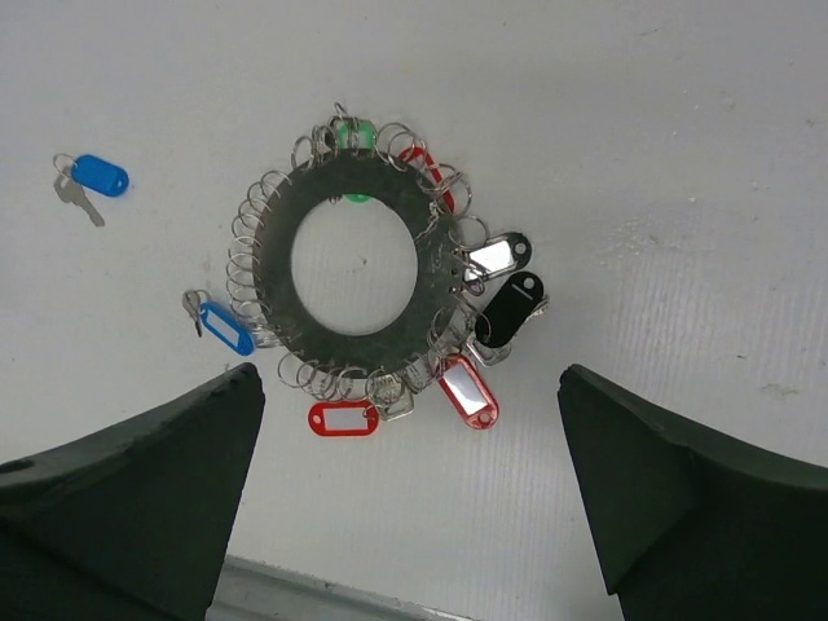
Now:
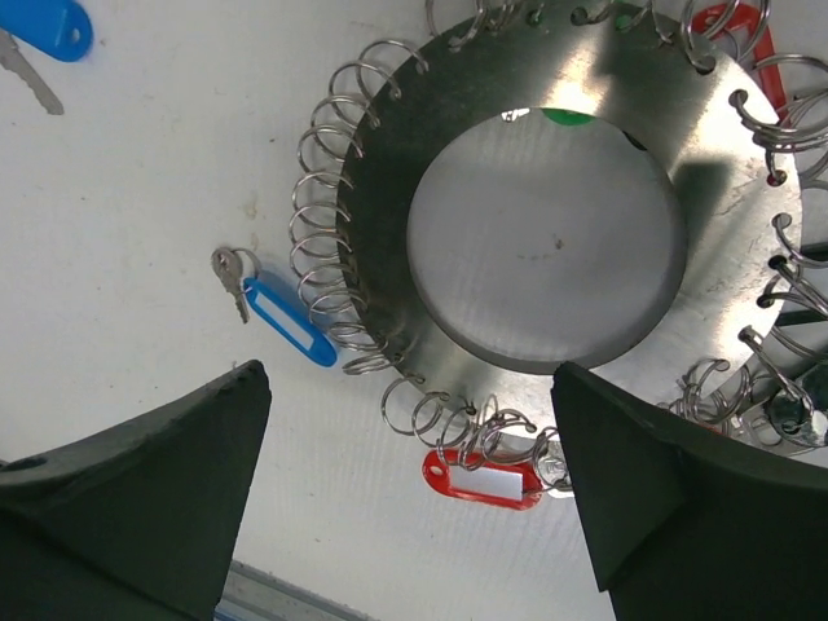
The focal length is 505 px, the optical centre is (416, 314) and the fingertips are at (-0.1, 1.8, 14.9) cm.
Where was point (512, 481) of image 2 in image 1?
[361, 415]
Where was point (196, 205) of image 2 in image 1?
[175, 267]
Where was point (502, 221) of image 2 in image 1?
[335, 253]
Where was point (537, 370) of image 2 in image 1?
[363, 336]
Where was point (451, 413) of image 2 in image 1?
[320, 371]
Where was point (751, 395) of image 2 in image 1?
[470, 326]
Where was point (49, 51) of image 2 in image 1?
[103, 192]
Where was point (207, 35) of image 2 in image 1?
[188, 178]
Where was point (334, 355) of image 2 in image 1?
[250, 342]
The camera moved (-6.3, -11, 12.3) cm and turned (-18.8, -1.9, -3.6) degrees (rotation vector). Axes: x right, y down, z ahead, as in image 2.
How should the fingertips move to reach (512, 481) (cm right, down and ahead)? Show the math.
Match in image 1: (361, 415)
Lens distortion: small
Without the rotation = (361, 415) rotated by (18.8, 1.9, 3.6) degrees = (378, 245)
Parallax in y = 245 - 481 = -236 px
Pixels from centre = 245 - 314 = -69 px
Depth = (focal length * move down - pixels from centre * move ahead) / parallax = (505 * (-11) - (-69) * 12.3) / (-236) = (-5555 - (-848.7)) / (-236) = -4706.3 / (-236) = 19.9 cm
Right of the camera = (x - centre x) * depth / focal length = (512 - 416) * 19.9 / 505 = 3.8 cm
Down from the camera = (y - centre y) * depth / focal length = (481 - 314) * 19.9 / 505 = 6.6 cm
Offset = (right, down, depth) - fingertips = (3.8, 6.6, 19.9) - (-0.1, 1.8, 14.9) = (3.9, 4.8, 5.0) cm
If I closed now, would that point be between the fingertips? no
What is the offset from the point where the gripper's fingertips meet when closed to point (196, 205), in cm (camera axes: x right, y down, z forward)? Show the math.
Match in image 1: (175, 267)
Lens distortion: small
Without the rotation = (175, 267) rotated by (18.8, 1.9, 3.6) degrees = (183, 74)
Parallax in y = 74 - 205 = -131 px
Pixels from centre = 74 - 314 = -240 px
Depth = (focal length * move down - pixels from centre * move ahead) / parallax = (505 * (-11) - (-240) * 12.3) / (-131) = (-5555 - (-2952)) / (-131) = -2603 / (-131) = 19.9 cm
Right of the camera = (x - centre x) * depth / focal length = (196 - 416) * 19.9 / 505 = -8.7 cm
Down from the camera = (y - centre y) * depth / focal length = (205 - 314) * 19.9 / 505 = -4.3 cm
Offset = (right, down, depth) - fingertips = (-8.7, -4.3, 19.9) - (-0.1, 1.8, 14.9) = (-8.6, -6.1, 5.0) cm
If I closed now, would that point be between the fingertips? no
